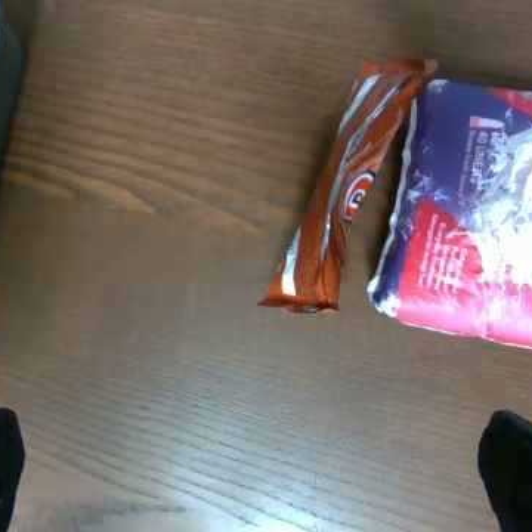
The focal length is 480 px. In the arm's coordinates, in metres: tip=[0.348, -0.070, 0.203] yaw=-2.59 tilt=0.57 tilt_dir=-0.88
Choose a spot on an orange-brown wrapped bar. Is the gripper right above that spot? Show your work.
Orange-brown wrapped bar: pixel (349, 183)
Where the gripper would land: (276, 357)
Gap right in the picture ≈ 0.045 m
Gap up in the picture ≈ 0.106 m
Picture right, in the arm's axes = (cos(yaw), sin(yaw)) = (cos(-2.59), sin(-2.59)) = (-0.852, -0.524)
Picture up, in the arm's axes = (-sin(yaw), cos(yaw)) = (0.524, -0.852)
Move = gap right × picture right + gap up × picture up = 0.045 × (-0.852, -0.524) + 0.106 × (0.524, -0.852) = (0.017, -0.114) m
Target = tip + move = (0.348, -0.070) + (0.017, -0.114) = (0.365, -0.184) m
Distance to move = √(0.017² + (-0.114)²) = 0.115 m
Lined up (within 0.02 m)? 0.115 ≥ 0.02, so no
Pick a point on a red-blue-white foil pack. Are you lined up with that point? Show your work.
Red-blue-white foil pack: pixel (526, 222)
Where the gripper would land: (276, 357)
Gap right in the picture ≈ 0.127 m
Gap up in the picture ≈ 0.073 m
Picture right, in the arm's axes = (cos(yaw), sin(yaw)) = (cos(-2.59), sin(-2.59)) = (-0.852, -0.524)
Picture up, in the arm's axes = (-sin(yaw), cos(yaw)) = (0.524, -0.852)
Move = gap right × picture right + gap up × picture up = 0.127 × (-0.852, -0.524) + 0.073 × (0.524, -0.852) = (-0.070, -0.129) m
Target = tip + move = (0.348, -0.070) + (-0.070, -0.129) = (0.278, -0.199) m
Distance to move = √((-0.070)² + (-0.129)²) = 0.147 m
Lined up (within 0.02 m)? 0.147 ≥ 0.02, so no
